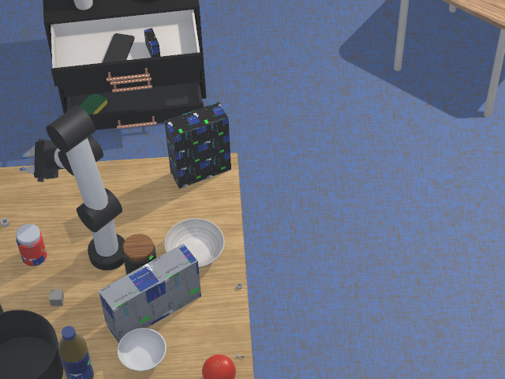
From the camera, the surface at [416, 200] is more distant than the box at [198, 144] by 98 cm.
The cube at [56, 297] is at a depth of 288 cm.
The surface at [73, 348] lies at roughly 264 cm from the camera.
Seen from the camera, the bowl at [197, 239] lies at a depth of 300 cm.
